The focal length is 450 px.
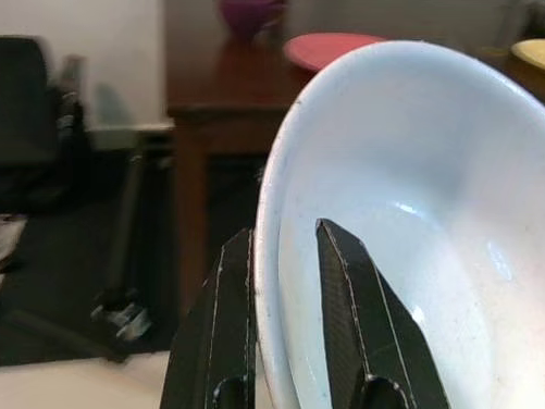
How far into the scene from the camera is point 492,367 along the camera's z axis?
14.8cm

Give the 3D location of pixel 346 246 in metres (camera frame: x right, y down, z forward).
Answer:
(0.015, 0.008, 0.090)

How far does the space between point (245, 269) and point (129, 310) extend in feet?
2.929

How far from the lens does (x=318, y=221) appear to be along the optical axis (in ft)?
0.331

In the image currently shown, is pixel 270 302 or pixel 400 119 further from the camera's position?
pixel 400 119

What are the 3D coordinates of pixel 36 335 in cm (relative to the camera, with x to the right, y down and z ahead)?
(-49.4, 27.5, 91.6)

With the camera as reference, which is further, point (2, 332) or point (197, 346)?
point (2, 332)

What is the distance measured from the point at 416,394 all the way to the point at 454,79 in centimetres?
10.6

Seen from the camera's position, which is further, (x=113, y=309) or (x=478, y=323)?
(x=113, y=309)

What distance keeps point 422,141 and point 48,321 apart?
973 mm

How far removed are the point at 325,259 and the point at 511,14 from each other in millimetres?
1120

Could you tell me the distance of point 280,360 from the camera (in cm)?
7.9

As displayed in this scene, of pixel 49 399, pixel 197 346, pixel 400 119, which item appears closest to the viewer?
pixel 197 346

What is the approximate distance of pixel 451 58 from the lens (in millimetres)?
135

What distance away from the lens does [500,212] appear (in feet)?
0.529

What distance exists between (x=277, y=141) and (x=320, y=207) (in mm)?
42

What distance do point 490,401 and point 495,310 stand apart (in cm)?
3.1

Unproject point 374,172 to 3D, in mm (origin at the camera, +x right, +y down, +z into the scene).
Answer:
(34, -11, 150)

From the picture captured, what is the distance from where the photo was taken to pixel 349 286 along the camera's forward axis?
80 mm

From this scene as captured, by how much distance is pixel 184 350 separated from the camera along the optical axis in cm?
7.2

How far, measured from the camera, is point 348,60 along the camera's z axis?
4.59 inches

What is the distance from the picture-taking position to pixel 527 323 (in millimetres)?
154

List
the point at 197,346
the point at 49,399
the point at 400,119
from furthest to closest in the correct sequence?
the point at 49,399
the point at 400,119
the point at 197,346
